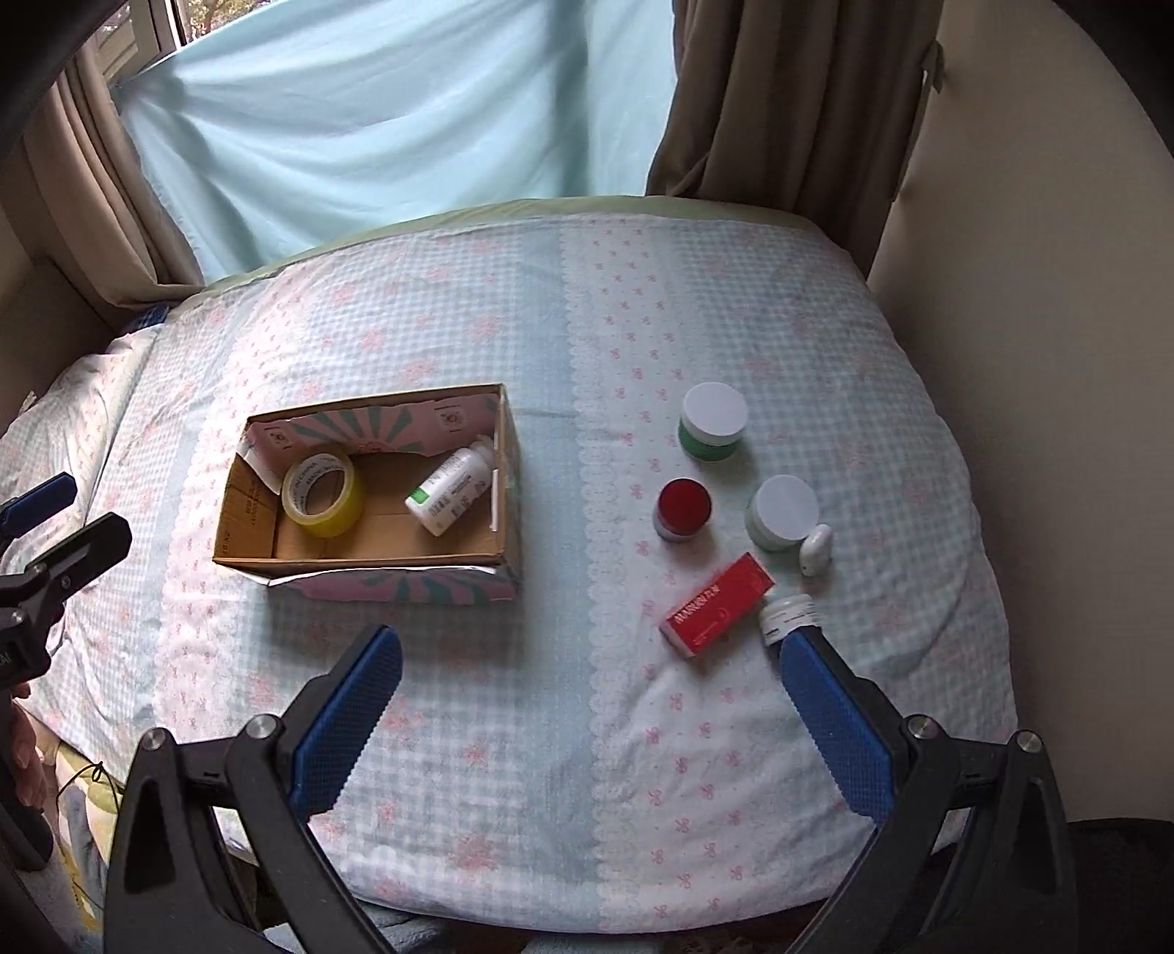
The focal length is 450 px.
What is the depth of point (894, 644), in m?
0.369
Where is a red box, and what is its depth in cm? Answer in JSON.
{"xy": [731, 594], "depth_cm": 38.2}
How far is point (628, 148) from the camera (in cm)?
76.8
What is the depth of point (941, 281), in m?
0.555
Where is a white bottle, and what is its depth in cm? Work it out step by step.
Pixel: (462, 478)
Endpoints: (440, 465), (474, 499)
Size in pixels = √((474 − 440)² + (499 − 465)²) = 48 px
Physical size ≈ 4.7 cm
Depth = focal length × physical size ÷ size in pixels = 450 × 4.7 ÷ 48 = 44.1 cm
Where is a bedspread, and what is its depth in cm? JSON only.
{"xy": [556, 773], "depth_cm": 34.7}
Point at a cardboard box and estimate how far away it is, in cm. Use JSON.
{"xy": [397, 439], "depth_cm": 45.1}
